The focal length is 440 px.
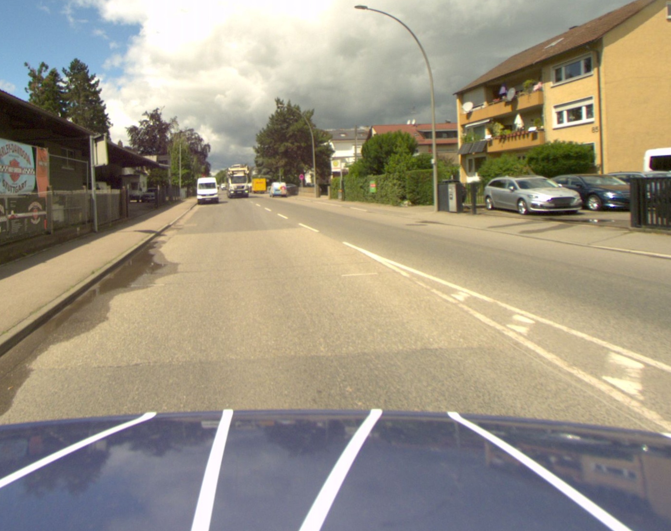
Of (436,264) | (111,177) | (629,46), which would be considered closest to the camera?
(436,264)

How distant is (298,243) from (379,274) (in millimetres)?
4536

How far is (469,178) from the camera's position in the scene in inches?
1665

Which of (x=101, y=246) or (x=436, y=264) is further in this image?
(x=101, y=246)

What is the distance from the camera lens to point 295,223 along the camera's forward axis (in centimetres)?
1841

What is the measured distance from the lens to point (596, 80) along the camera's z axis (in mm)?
28719

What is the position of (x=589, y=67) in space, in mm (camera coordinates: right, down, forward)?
(16495, -13493, 32696)

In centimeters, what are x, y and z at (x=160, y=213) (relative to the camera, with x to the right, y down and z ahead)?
(-1107, -312, 2598)

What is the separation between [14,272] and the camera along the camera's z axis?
7434 mm

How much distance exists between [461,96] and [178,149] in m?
38.1

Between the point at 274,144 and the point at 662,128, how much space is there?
3693cm

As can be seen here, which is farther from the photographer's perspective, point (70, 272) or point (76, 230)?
point (76, 230)

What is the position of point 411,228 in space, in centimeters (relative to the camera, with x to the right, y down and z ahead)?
(252, -141, 1688)

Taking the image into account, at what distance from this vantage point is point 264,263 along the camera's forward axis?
944 cm

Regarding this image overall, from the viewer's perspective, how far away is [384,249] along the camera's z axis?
37.4 ft

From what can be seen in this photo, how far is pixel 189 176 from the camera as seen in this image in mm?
59524

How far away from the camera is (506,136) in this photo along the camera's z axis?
1414 inches

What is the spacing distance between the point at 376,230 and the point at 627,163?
20.8 m

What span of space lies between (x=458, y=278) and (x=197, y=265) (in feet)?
16.7

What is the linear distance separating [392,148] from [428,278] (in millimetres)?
21842

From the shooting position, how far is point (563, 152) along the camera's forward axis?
28.4m

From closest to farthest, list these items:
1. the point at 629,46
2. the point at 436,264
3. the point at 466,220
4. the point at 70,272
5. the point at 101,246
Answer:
1. the point at 70,272
2. the point at 436,264
3. the point at 101,246
4. the point at 466,220
5. the point at 629,46

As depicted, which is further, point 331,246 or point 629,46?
point 629,46
